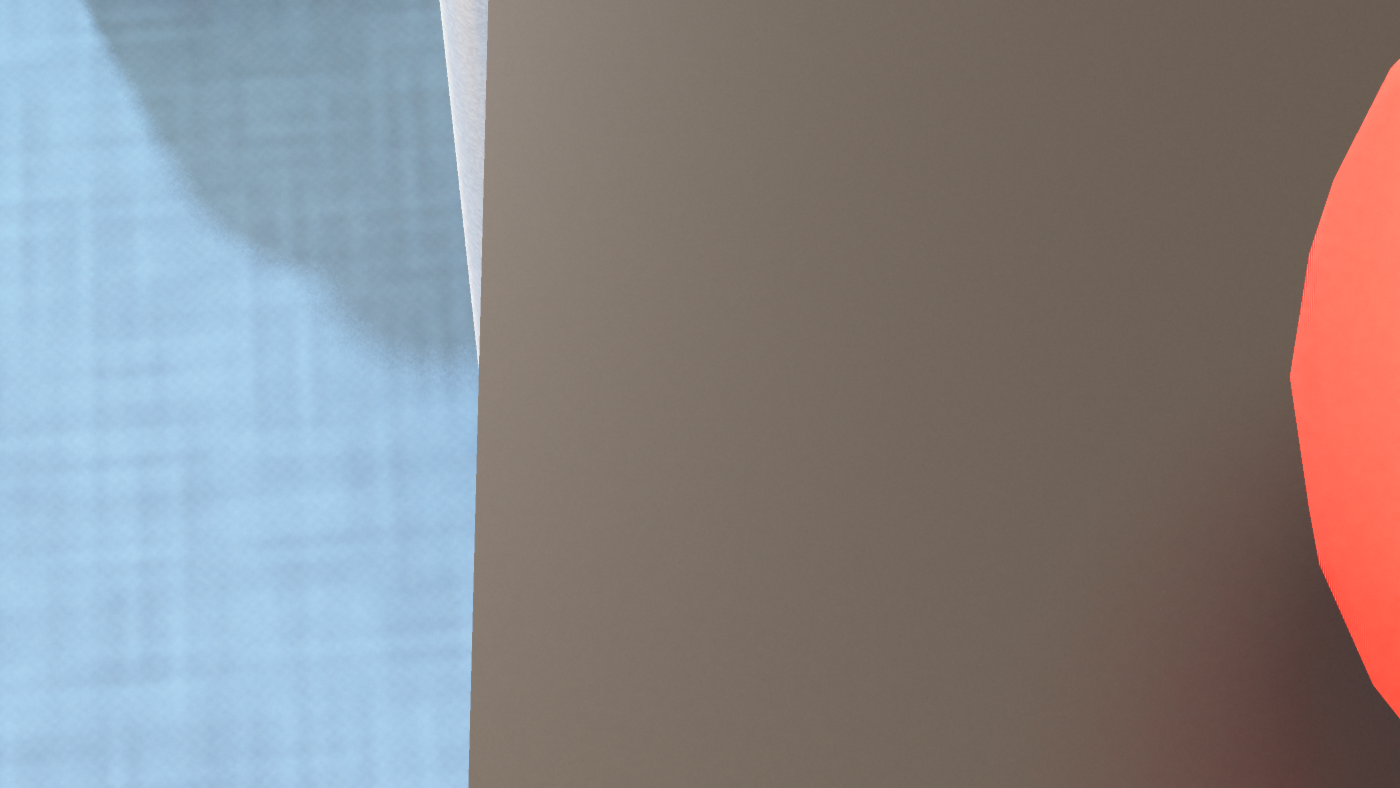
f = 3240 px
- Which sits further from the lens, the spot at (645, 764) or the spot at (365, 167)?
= spot at (365, 167)
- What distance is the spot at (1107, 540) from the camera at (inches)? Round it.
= 8
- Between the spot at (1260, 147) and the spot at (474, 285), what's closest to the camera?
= spot at (1260, 147)
